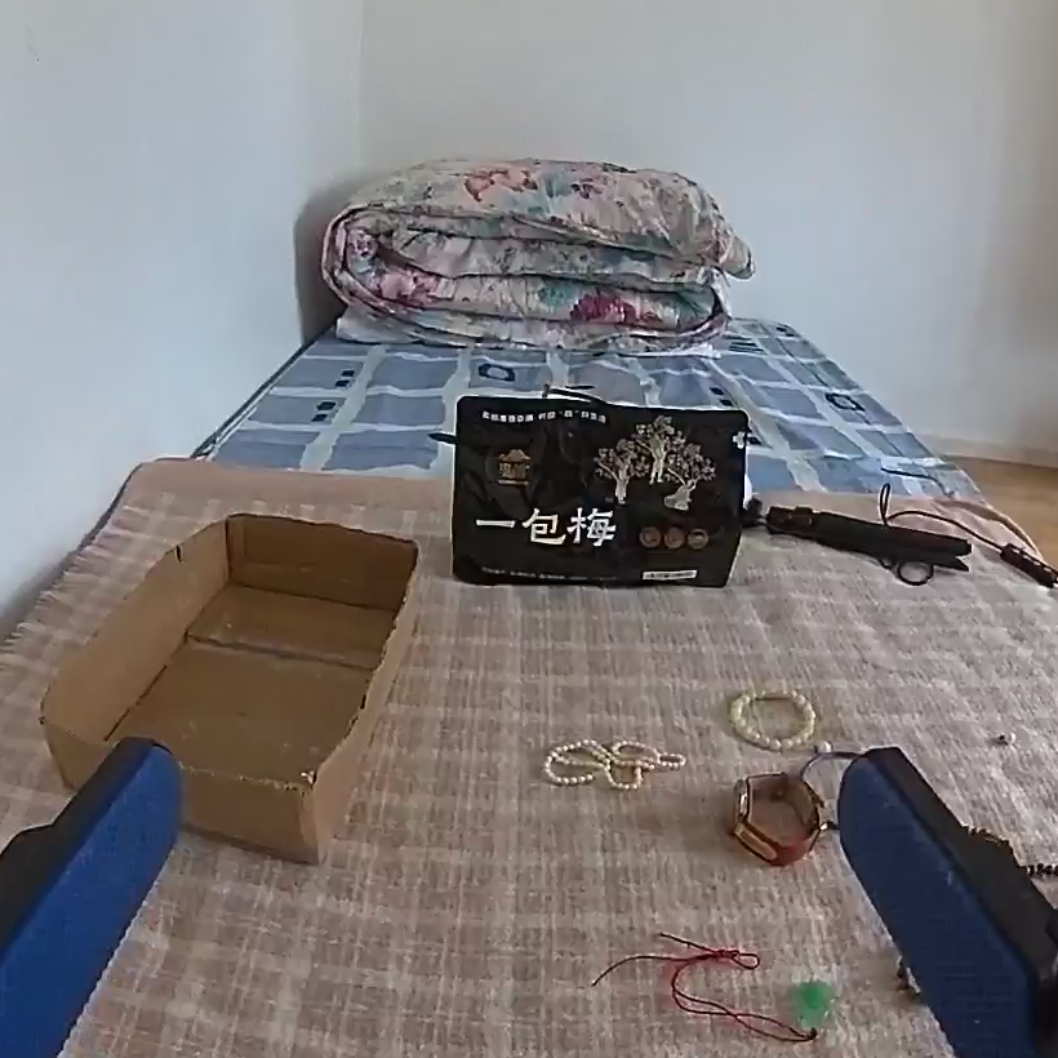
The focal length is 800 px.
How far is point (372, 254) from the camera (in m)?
1.287
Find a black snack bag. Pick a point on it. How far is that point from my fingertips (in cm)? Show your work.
Where the fingertips would meet: at (502, 730), depth ≈ 13.1 cm
Black snack bag: at (567, 485), depth ≈ 62.2 cm
Ahead = object depth - fingertip depth = 62.2 - 13.1 = 49.1 cm
Right of the fingertips ≈ 4.9 cm
Down from the fingertips ≈ -6.4 cm
Distance = √(ahead² + right² + down²) = √(49.1² + 4.9² + (-6.4)²) = 49.8 cm
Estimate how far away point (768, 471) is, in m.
0.923
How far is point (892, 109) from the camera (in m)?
1.551
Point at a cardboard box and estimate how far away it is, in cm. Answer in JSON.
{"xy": [252, 654], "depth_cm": 52.5}
